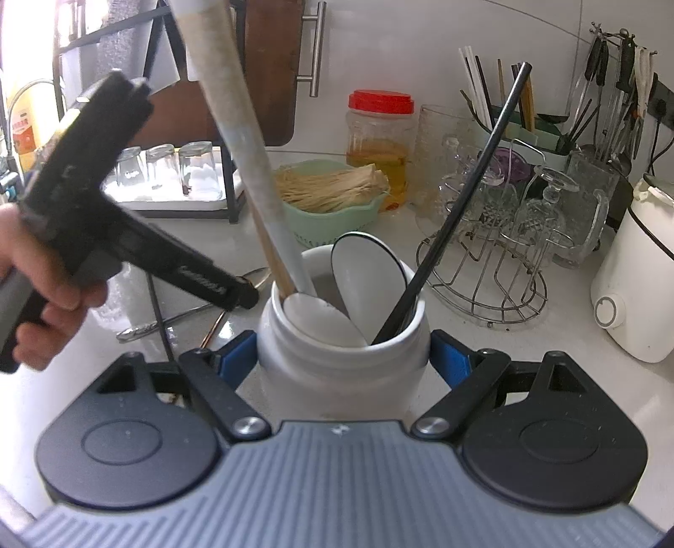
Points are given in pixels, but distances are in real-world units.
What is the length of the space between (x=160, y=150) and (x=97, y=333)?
29.4 cm

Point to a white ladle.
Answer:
[236, 138]

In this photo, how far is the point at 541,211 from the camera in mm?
309

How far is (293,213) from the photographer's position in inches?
12.61

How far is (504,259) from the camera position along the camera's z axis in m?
0.370

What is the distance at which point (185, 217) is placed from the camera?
40.4 cm

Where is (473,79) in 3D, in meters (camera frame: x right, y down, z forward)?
(0.173, -0.237, 0.334)

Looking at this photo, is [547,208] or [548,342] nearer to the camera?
[548,342]

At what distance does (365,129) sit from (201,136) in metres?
0.248

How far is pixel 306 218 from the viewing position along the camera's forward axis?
1.024 feet

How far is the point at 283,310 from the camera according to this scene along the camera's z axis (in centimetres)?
11.1

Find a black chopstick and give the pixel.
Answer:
(459, 198)

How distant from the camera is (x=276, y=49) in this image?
363mm

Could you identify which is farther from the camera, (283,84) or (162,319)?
(283,84)

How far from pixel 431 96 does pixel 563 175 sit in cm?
24.3

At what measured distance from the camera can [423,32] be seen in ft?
1.219

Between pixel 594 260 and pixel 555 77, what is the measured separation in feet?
1.061

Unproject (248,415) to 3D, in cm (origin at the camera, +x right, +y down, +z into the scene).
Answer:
(-2.1, 3.5, 6.1)

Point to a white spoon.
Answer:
(366, 270)

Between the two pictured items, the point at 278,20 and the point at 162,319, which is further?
the point at 278,20
